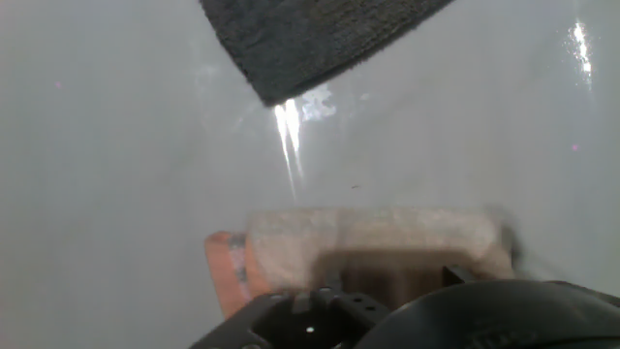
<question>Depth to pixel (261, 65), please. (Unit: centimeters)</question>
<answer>26.3</answer>
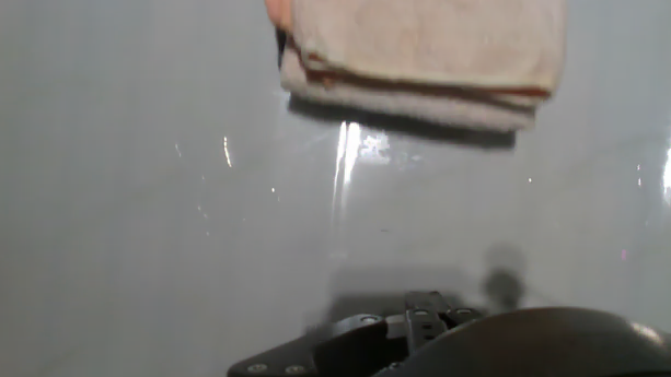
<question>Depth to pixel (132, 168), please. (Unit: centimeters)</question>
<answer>39.7</answer>
